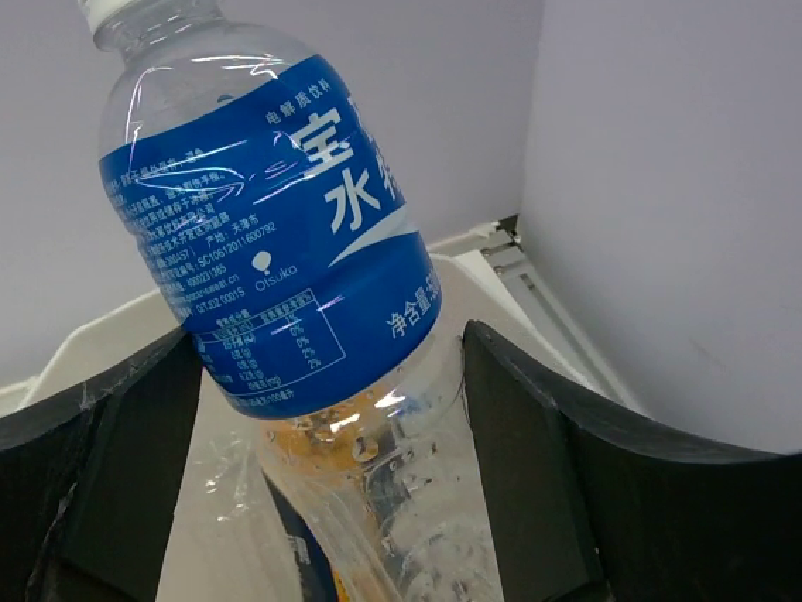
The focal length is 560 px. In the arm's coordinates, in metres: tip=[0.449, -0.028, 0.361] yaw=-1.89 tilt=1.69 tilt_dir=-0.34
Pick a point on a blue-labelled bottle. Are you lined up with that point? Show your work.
Blue-labelled bottle: pixel (252, 185)
Spot straight below the gripper: (333, 339)
Offset right in the image ≈ -0.009 m
Offset up in the image ≈ 0.004 m
Image right, in the arm's axes = (cos(yaw), sin(yaw)) = (cos(-1.89), sin(-1.89)) = (-0.314, -0.949)
Image up, in the arm's axes = (-sin(yaw), cos(yaw)) = (0.949, -0.314)
Move = offset right · image right + offset up · image up = -0.009 · (-0.314, -0.949) + 0.004 · (0.949, -0.314) = (0.007, 0.007) m
Goal = tip + move = (0.449, -0.028) + (0.007, 0.007) = (0.456, -0.021) m
Distance to move = √(0.007² + 0.007²) = 0.010 m
Lined up (within 0.02 m)? 0.010 < 0.02, so yes
